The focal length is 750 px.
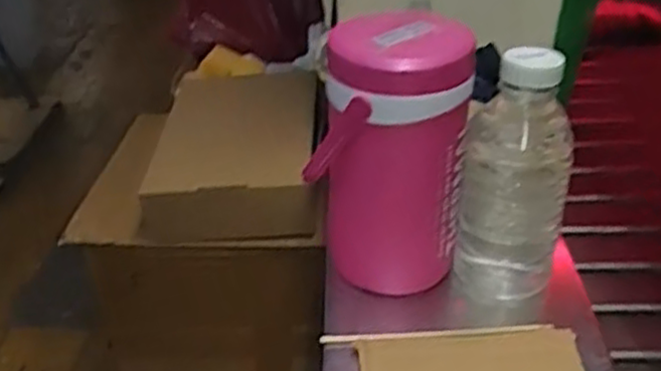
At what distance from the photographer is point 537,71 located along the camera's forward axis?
0.609 meters

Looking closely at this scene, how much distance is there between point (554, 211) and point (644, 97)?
1.849ft

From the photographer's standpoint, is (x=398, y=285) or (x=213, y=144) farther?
(x=213, y=144)

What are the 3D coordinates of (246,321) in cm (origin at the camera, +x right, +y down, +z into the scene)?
(-11.2, 18.2, 99.4)

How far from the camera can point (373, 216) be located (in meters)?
0.670

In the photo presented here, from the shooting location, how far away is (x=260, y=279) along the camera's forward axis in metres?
0.936

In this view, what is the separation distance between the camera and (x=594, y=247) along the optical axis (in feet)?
2.739

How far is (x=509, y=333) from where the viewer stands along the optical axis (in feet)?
2.083

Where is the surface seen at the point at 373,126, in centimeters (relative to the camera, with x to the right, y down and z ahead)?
(3.5, -4.8, 60.1)

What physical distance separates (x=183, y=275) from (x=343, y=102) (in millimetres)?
439

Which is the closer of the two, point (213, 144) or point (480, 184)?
point (480, 184)

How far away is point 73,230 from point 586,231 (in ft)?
2.009

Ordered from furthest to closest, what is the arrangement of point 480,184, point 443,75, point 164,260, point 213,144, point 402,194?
point 213,144 → point 164,260 → point 480,184 → point 402,194 → point 443,75

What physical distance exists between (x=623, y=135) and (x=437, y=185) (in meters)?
0.504

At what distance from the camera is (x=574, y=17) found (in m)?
0.803

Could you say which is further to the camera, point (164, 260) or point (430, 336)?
point (164, 260)

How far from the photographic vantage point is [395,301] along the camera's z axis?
0.711 m

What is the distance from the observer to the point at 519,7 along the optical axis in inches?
31.18

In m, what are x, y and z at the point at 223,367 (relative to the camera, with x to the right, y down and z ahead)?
(-0.151, 0.258, 1.048)

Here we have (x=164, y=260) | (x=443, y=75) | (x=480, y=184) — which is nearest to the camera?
(x=443, y=75)

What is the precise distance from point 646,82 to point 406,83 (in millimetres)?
727

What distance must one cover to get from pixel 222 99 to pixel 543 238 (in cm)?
64.6

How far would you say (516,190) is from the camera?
0.640 meters
